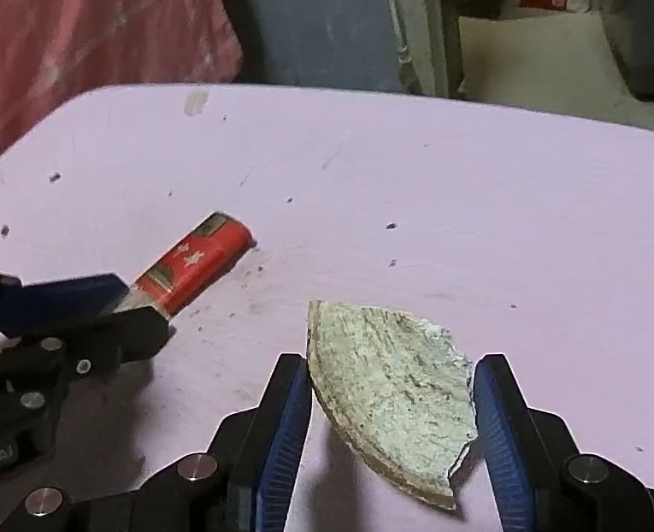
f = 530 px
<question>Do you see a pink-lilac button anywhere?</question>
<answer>no</answer>
